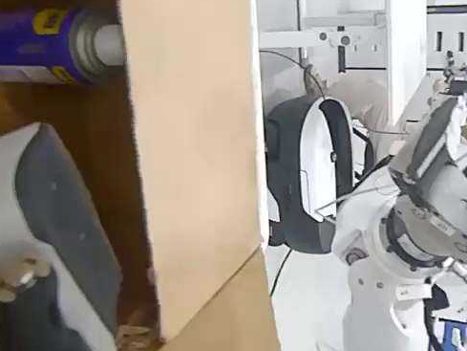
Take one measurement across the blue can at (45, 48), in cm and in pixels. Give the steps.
Actual size: about 4.1 cm
Opposite edges: (45, 10), (45, 83)
Apparent size = 83 - 10 = 73 px
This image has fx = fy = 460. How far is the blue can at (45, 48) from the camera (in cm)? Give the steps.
Distance = focal length * actual size / apparent size = 460 * 4.1 / 73 = 25.8 cm
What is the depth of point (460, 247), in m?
0.343
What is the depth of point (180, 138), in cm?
23.1
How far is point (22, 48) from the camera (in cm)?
25.1
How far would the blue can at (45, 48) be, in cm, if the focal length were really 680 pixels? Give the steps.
Distance = focal length * actual size / apparent size = 680 * 4.1 / 73 = 38.2 cm
